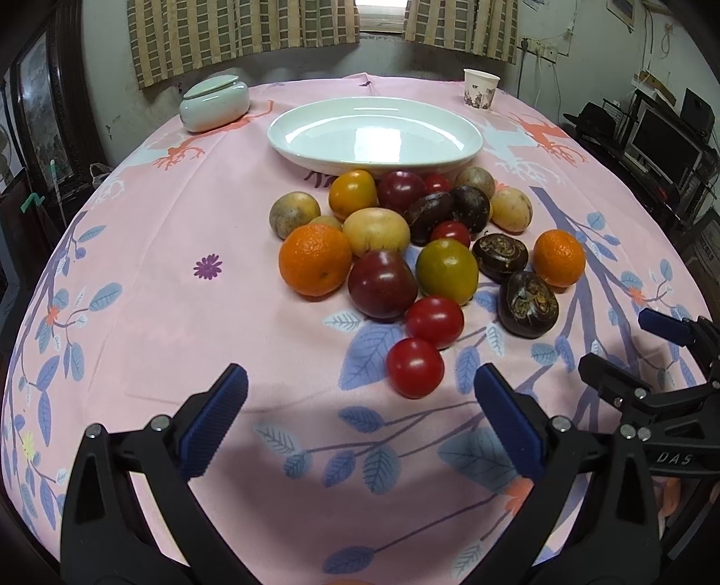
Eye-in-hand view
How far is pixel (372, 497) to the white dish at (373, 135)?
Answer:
Approx. 362 mm
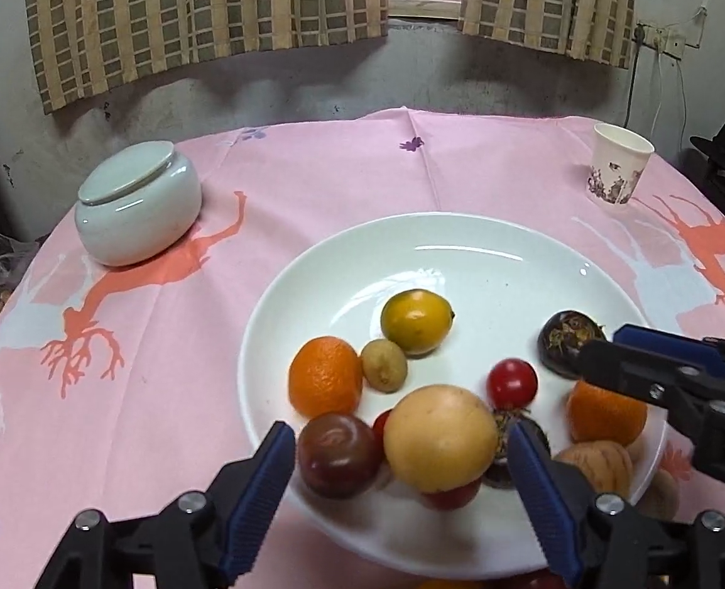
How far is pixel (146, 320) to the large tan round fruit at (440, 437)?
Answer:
Approx. 244 mm
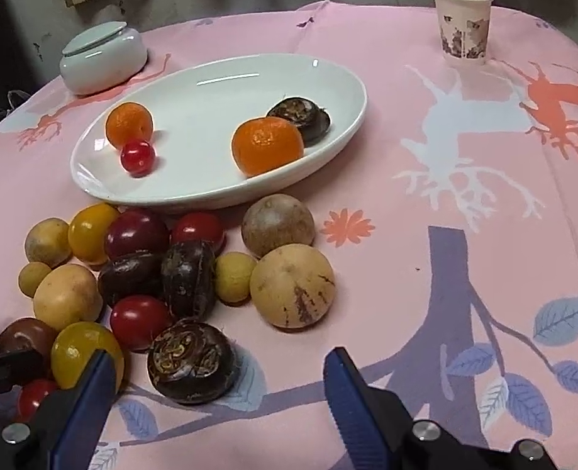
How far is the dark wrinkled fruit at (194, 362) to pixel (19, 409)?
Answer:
Approx. 99 mm
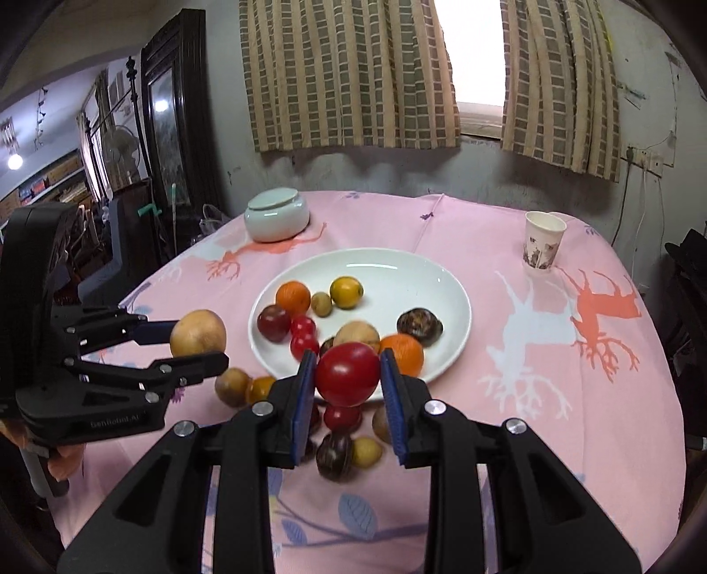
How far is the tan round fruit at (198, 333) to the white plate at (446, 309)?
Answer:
Approx. 266 mm
